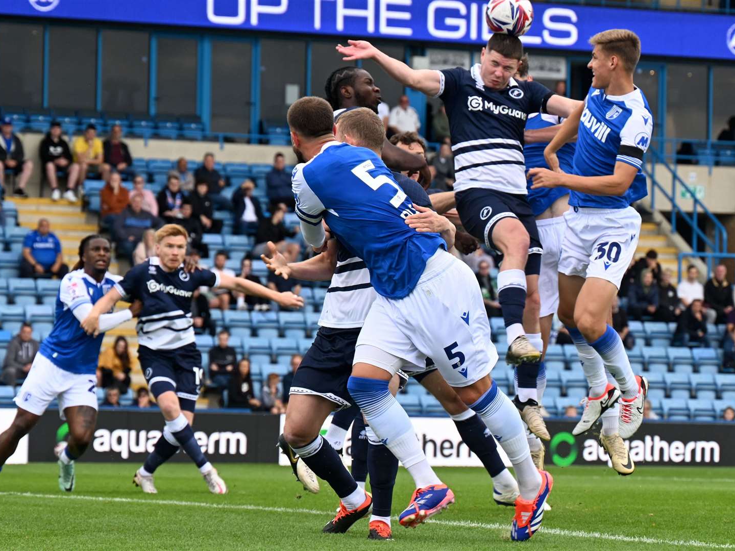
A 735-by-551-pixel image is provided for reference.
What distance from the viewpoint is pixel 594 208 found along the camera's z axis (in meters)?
8.83

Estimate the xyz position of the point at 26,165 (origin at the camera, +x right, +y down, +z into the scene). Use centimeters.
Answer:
(-616, -199, 2187)

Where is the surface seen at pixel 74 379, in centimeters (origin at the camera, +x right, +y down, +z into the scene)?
(-276, 98, 1140)

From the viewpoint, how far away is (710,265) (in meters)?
24.5

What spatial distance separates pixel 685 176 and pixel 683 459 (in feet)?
37.4

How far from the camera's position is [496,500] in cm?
818

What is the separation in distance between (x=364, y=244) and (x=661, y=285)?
54.4ft

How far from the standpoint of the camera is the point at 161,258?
1142cm

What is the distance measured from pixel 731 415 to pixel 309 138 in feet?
48.1

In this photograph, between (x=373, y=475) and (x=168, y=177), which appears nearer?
(x=373, y=475)

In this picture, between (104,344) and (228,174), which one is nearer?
(104,344)

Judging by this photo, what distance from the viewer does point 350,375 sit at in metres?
7.30

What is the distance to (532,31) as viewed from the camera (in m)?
26.7

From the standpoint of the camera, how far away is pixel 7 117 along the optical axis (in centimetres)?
2357

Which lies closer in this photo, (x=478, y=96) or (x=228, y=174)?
(x=478, y=96)

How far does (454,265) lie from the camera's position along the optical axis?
22.4 feet

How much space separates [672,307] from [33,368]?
14.2m

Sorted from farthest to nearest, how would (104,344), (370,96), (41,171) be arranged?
(41,171)
(104,344)
(370,96)

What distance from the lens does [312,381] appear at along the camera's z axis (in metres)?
7.35

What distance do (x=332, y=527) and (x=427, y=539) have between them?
66cm

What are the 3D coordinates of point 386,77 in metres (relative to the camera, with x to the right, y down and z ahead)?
(0.43, -4.44, 27.19)

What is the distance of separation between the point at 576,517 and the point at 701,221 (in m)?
21.7

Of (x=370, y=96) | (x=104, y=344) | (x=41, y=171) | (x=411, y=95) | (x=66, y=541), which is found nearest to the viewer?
(x=66, y=541)
